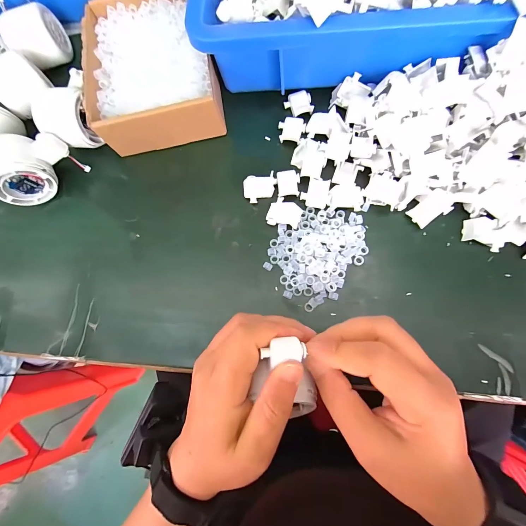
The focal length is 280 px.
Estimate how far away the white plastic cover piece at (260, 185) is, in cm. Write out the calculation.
Endpoints: (242, 184), (276, 184)
True size ≈ 3.5 cm
Apparent size = 276 − 242 = 34 px
Depth = focal length × true size / apparent size = 280 × 3.5 / 34 = 28.8 cm
